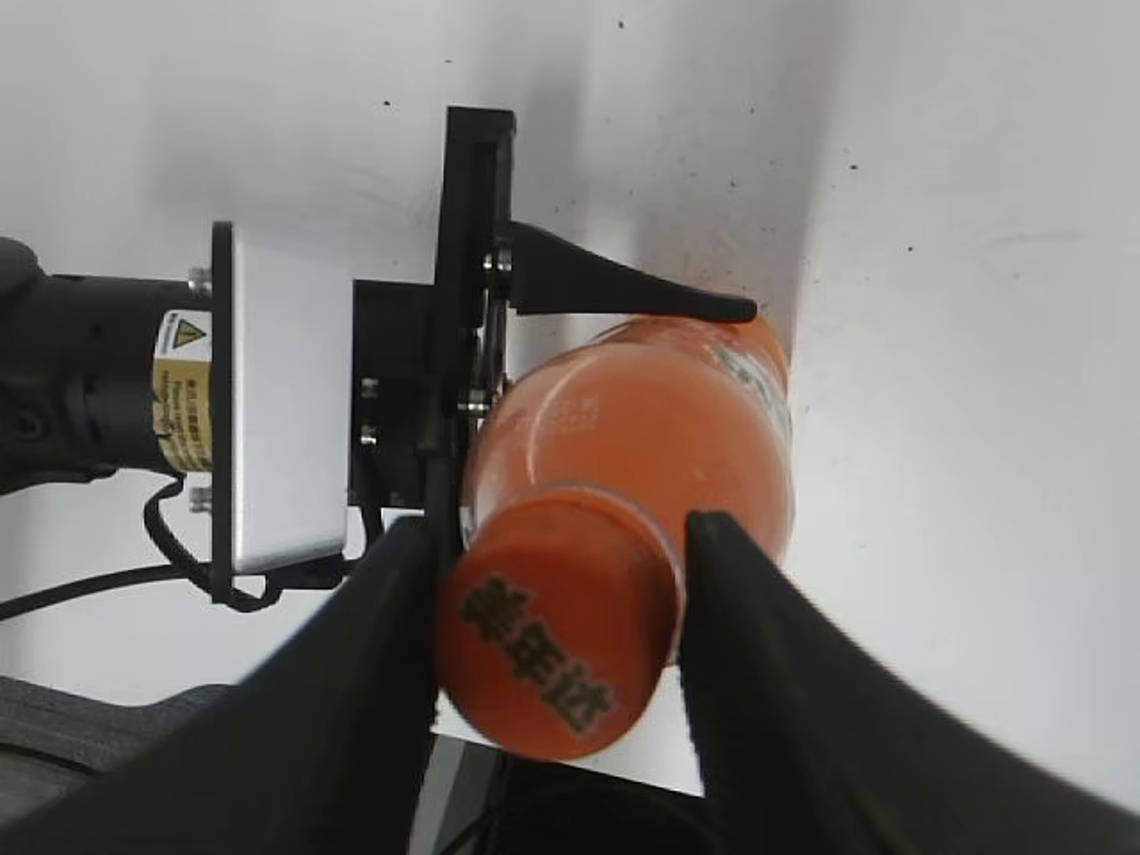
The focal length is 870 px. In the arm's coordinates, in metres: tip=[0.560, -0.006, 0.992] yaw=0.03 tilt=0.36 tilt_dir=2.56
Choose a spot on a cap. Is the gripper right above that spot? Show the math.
Cap: at (554, 633)
Going straight down, the gripper lands at: (565, 578)
Gap right in the image ≈ 0.004 m
Gap up in the image ≈ 0.002 m
Image right, in the arm's axes = (cos(yaw), sin(yaw)) = (cos(0.03), sin(0.03)) = (1.000, 0.030)
Image up, in the arm's axes = (-sin(yaw), cos(yaw)) = (-0.030, 1.000)
Move = gap right · image right + gap up · image up = 0.004 · (1.000, 0.030) + 0.002 · (-0.030, 1.000) = (0.004, 0.002) m
New position = tip + move = (0.560, -0.006) + (0.004, 0.002) = (0.564, -0.004) m
Distance to move = √(0.004² + 0.002²) = 0.004 m
Lined up (within 0.02 m)? 0.004 < 0.02, so yes
